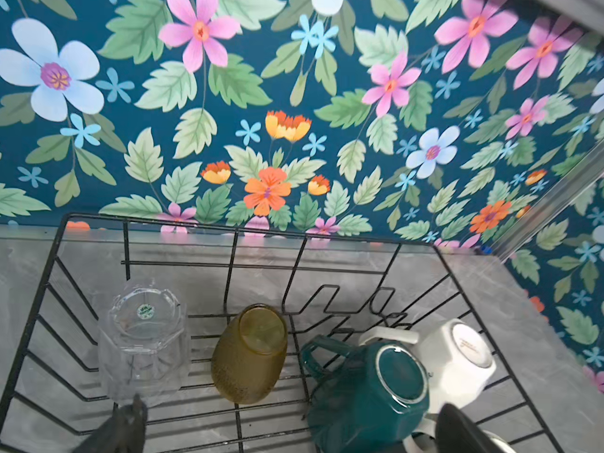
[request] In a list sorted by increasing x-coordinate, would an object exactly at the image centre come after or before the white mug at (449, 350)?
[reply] before
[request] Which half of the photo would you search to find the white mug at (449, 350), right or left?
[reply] right
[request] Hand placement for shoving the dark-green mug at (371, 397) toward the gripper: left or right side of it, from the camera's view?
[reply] right
